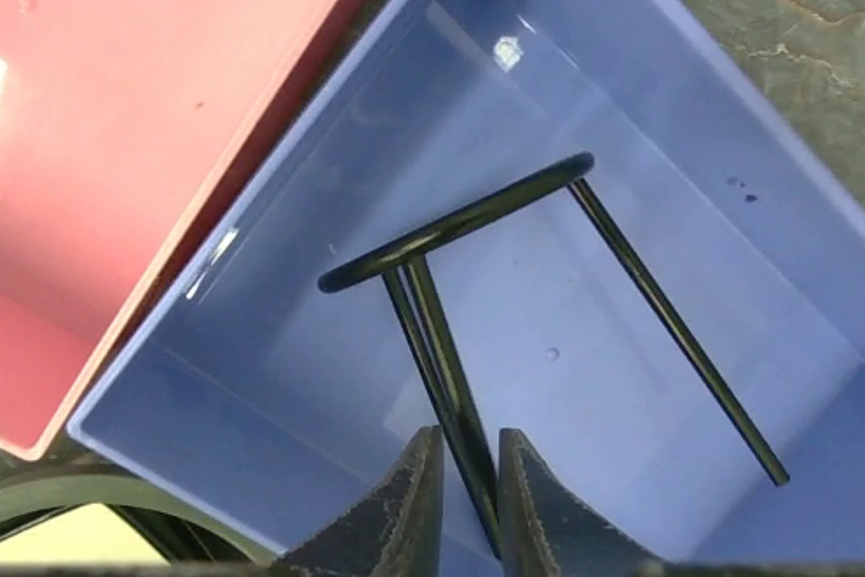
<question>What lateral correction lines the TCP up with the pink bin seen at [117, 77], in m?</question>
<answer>Left: 0.105 m</answer>
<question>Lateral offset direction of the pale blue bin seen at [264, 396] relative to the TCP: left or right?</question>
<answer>Left</answer>
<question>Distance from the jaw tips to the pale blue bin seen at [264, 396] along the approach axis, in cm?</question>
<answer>6.1 cm</answer>
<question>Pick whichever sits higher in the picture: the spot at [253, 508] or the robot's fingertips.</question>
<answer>The robot's fingertips</answer>
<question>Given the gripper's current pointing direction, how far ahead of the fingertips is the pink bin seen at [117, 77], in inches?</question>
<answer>4.4 in</answer>
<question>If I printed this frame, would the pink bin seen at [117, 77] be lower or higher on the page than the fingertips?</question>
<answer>Higher</answer>
